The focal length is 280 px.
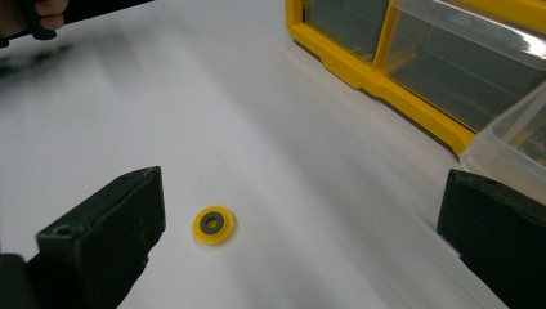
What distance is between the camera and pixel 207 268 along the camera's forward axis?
0.625 feet

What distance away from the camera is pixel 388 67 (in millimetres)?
260

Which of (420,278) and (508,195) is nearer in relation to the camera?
(508,195)

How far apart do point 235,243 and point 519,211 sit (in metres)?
0.167

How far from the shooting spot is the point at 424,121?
242mm

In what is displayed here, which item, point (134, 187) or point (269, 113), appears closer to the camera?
point (134, 187)

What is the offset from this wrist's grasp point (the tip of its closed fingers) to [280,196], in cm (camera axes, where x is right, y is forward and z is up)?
(-0.3, 10.9, -2.7)

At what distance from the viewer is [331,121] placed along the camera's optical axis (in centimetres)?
26.7

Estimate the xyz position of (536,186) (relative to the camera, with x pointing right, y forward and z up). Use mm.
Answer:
(101, 106, -12)

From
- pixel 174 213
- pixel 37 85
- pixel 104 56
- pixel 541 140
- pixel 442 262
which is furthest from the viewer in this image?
pixel 104 56

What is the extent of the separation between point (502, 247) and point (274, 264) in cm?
14.2

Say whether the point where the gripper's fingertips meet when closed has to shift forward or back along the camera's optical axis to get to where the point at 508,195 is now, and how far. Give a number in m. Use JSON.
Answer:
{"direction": "back", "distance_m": 0.042}

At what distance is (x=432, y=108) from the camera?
23.7 cm

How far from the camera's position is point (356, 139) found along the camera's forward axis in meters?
0.251

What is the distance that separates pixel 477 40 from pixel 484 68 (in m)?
0.027

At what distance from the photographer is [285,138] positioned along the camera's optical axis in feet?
0.845

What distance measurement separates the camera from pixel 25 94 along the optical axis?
1.058 feet

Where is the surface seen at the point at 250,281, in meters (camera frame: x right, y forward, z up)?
(-0.015, 0.184, -0.084)

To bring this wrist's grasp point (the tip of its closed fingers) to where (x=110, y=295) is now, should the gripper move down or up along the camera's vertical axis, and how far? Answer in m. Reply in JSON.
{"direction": "down", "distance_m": 0.026}

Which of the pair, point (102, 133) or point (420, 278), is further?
point (102, 133)

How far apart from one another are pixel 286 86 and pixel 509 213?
0.834 ft

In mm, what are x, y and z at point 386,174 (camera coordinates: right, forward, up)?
(93, 227, -16)

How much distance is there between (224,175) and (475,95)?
20.2 cm

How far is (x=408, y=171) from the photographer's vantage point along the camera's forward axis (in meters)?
0.227

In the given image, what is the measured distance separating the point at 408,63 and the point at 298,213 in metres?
0.160

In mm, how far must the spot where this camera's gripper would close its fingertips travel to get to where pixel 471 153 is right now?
78

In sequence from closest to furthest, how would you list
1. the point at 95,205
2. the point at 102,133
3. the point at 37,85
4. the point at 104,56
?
the point at 95,205, the point at 102,133, the point at 37,85, the point at 104,56
